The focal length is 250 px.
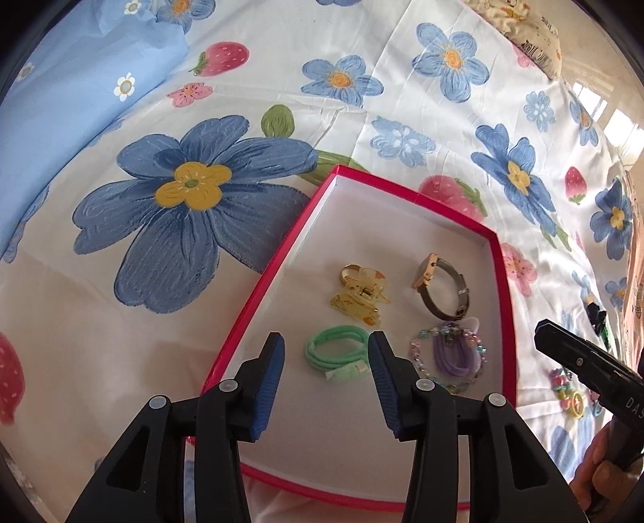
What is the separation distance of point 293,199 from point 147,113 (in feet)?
1.015

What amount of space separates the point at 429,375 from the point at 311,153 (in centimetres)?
27.1

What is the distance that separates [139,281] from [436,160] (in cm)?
42.1

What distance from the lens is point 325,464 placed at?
124mm

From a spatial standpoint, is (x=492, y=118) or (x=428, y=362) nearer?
(x=428, y=362)

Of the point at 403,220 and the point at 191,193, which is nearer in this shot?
the point at 191,193

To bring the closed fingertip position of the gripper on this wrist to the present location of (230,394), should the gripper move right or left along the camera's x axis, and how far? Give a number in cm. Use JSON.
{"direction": "left", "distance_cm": 3.2}

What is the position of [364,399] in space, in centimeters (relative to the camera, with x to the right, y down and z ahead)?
(2.6, 8.5, 15.3)

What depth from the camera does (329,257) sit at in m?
0.216

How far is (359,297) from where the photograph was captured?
17.1 centimetres

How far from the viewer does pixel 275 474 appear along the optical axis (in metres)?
0.113

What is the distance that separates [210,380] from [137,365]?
0.062 meters

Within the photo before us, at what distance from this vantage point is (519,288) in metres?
0.248

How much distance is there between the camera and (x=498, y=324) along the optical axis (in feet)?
0.640

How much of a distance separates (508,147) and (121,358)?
0.708 metres

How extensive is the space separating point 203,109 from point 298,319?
0.343 m

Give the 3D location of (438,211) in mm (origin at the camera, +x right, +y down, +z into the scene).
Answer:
(133, -75, 264)

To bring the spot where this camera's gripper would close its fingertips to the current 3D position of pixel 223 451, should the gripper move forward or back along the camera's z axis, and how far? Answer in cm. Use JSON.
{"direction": "back", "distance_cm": 8.2}

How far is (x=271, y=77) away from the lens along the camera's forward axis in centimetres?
32.8

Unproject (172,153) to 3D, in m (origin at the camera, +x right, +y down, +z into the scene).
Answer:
(-0.187, -0.148, 0.234)

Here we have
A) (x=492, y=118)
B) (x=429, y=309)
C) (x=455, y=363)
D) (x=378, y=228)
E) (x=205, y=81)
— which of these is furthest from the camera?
(x=492, y=118)

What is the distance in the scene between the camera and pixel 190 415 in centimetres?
6.5

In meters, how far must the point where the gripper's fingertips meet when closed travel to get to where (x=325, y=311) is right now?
0.056

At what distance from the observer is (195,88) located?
29.3 centimetres

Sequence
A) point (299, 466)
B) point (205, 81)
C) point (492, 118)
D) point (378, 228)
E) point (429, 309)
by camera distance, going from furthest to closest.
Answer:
point (492, 118)
point (205, 81)
point (378, 228)
point (429, 309)
point (299, 466)

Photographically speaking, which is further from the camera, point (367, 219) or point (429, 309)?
point (367, 219)

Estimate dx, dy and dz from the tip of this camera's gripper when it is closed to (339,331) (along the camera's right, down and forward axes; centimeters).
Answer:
(1.0, 0.4, 3.8)
